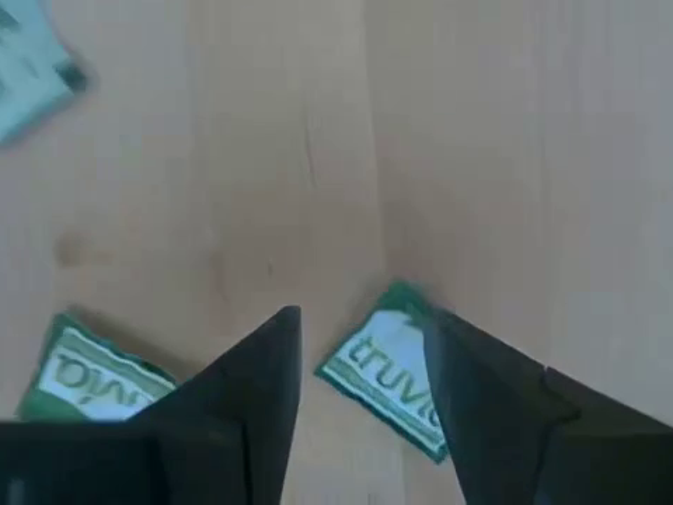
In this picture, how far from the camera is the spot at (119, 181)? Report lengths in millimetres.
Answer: 123 millimetres
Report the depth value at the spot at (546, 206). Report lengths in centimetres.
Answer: 13 centimetres
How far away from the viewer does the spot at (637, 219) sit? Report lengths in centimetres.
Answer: 13 centimetres
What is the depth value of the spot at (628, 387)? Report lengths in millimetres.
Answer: 145 millimetres
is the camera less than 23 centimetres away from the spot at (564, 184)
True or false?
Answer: true
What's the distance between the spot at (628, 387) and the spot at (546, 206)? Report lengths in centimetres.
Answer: 7 centimetres
